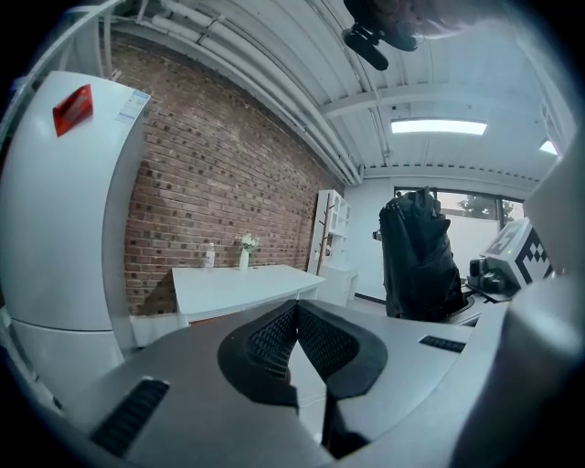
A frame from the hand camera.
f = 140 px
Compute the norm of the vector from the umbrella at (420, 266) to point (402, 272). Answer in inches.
0.7 in.
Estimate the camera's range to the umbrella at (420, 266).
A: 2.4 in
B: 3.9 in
B
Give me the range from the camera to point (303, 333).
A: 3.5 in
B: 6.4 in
A
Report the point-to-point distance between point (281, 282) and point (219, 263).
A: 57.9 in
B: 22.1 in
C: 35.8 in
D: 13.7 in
B
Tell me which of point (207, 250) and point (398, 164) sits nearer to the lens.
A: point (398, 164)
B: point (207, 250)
B
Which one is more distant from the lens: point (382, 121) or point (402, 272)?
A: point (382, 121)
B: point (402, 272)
A
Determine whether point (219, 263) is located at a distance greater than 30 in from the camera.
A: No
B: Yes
B
